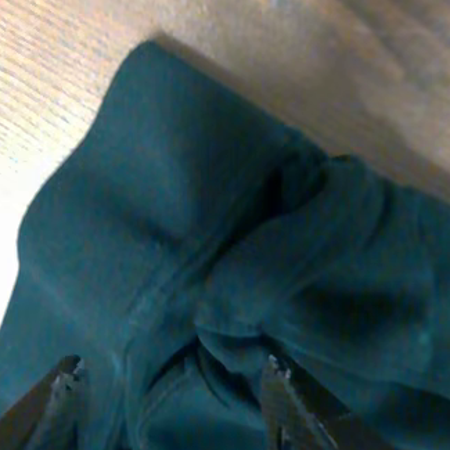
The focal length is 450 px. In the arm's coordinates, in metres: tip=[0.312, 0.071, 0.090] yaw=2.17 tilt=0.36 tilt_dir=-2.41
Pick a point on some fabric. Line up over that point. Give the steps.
Fabric: at (220, 244)
Spot straight below the gripper: (184, 283)
Offset right in the image ≈ 0.014 m
Offset up in the image ≈ 0.016 m
Image right, in the arm's axes = (cos(yaw), sin(yaw)) = (cos(2.17), sin(2.17)) = (-0.564, 0.826)
Image up, in the arm's axes = (-sin(yaw), cos(yaw)) = (-0.826, -0.564)
Move = offset right × image right + offset up × image up = 0.014 × (-0.564, 0.826) + 0.016 × (-0.826, -0.564) = (-0.021, 0.003) m
New position = tip + move = (0.312, 0.071) + (-0.021, 0.003) = (0.291, 0.074) m
Length of the move = √((-0.021)² + 0.003²) = 0.021 m
Lined up before the move (within 0.02 m)? 0.021 ≥ 0.02, so no
